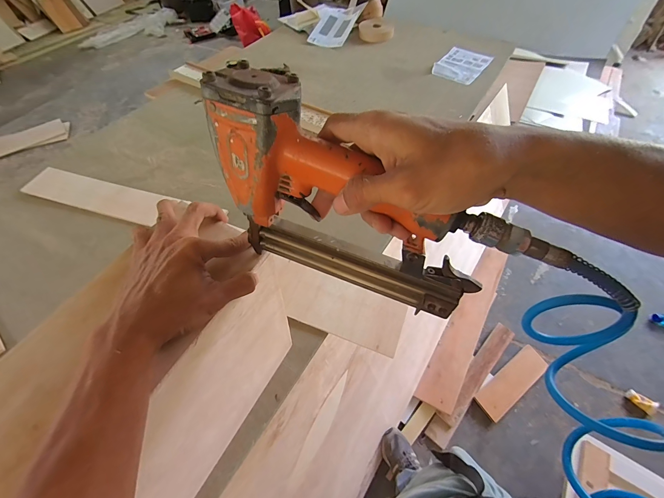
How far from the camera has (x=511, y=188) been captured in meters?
0.193

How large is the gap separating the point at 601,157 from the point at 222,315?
0.330m

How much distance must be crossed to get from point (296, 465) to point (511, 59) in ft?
8.702

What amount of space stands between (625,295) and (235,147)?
0.980 ft

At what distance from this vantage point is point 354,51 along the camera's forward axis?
144.7 centimetres

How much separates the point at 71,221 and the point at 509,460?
176.4 cm

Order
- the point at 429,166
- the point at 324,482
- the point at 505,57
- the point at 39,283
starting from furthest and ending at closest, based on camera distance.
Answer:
the point at 505,57 > the point at 324,482 > the point at 39,283 > the point at 429,166

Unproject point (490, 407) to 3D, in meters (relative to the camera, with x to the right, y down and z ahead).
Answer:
(0.660, 0.660, 1.233)

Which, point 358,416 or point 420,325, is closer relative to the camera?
point 358,416

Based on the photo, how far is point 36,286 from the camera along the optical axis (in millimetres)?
772

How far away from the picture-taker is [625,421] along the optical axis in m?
0.271

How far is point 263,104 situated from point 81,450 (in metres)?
0.252

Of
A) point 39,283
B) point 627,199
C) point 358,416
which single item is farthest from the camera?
point 358,416

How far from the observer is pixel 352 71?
1.322 m

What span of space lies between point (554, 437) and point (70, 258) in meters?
1.799

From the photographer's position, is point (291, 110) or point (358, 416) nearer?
point (291, 110)

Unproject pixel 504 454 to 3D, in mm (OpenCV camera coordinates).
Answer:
(685, 814, 1172)

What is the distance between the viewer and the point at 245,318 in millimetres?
361

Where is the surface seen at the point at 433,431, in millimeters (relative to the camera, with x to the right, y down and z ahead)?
(408, 736, 1190)

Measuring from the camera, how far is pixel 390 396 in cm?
114.5

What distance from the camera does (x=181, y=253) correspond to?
266mm

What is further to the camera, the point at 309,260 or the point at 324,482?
the point at 324,482

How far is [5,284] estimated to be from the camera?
0.763m
